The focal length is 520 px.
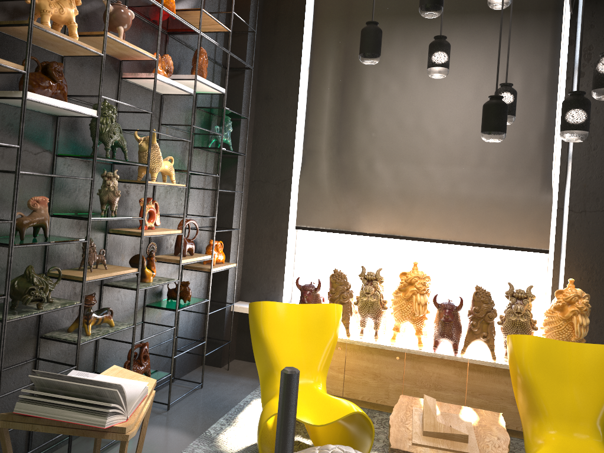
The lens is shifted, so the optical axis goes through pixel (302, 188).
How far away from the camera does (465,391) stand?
381cm

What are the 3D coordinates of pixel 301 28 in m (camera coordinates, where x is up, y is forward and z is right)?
(1.52, 4.96, -0.01)

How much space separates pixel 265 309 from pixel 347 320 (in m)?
0.90

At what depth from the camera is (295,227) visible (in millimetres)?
4896

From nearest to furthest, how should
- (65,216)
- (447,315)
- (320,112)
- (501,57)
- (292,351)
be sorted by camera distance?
(65,216) → (292,351) → (447,315) → (501,57) → (320,112)

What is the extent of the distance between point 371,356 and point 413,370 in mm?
327

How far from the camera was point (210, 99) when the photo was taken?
4.58 m

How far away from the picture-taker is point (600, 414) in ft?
9.50

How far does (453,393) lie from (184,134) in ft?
9.37

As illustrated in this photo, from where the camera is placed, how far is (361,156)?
15.5 feet

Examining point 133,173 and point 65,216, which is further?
point 133,173

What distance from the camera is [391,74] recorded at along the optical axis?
4.68m

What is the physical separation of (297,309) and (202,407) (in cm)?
110

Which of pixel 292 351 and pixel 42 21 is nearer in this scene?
pixel 42 21

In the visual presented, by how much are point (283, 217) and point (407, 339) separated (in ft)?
5.16

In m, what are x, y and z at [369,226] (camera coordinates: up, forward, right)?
(-0.34, 4.68, 0.61)

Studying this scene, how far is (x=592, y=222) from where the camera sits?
3.96 meters

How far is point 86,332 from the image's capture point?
2.93 meters

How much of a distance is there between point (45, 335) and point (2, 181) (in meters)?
0.90

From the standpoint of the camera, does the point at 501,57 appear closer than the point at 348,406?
No

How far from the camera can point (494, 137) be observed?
2947cm

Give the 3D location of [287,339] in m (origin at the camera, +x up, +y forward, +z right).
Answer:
(-1.00, 3.46, -0.10)

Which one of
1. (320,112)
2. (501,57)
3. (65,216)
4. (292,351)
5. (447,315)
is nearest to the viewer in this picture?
(65,216)
